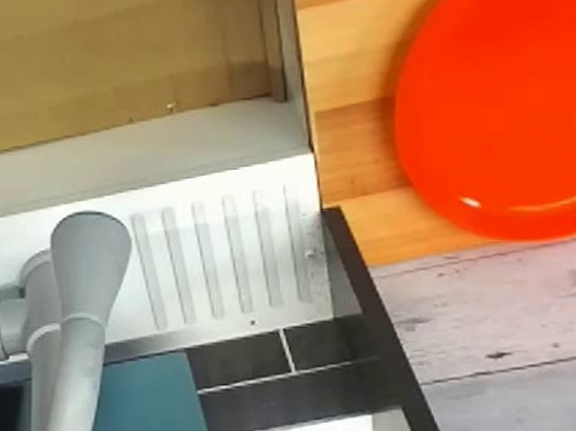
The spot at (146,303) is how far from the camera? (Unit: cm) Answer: Roughly 66.7 centimetres.
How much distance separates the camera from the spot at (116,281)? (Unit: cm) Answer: Roughly 63.5 centimetres.
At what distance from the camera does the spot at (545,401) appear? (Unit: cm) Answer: Roughly 61.1 centimetres.
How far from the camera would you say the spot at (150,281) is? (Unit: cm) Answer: Roughly 66.2 centimetres.
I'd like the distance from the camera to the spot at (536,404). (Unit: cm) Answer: Roughly 61.0 centimetres.
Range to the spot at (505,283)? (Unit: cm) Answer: Roughly 69.6 centimetres.
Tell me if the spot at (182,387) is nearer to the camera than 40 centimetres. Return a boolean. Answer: False
